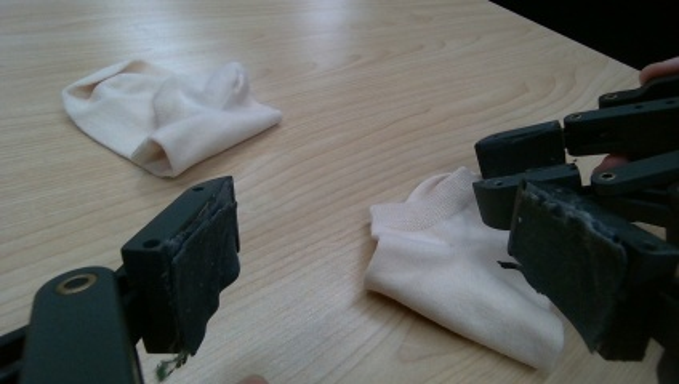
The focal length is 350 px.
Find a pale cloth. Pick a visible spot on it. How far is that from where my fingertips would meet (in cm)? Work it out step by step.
Where the fingertips would meet: pixel (369, 215), depth ≈ 11.4 cm
Pale cloth: pixel (194, 119), depth ≈ 18.4 cm
Forward = object depth - fingertip depth = 18.4 - 11.4 = 7.0 cm
Right of the fingertips ≈ -8.7 cm
Down from the fingertips ≈ -4.6 cm
Distance = sqrt(forward^2 + right^2 + down^2) = sqrt(7.0^2 + (-8.7)^2 + (-4.6)^2) = 12.1 cm
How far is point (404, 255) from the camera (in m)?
0.147
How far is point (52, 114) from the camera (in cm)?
20.1
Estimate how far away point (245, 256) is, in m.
0.156
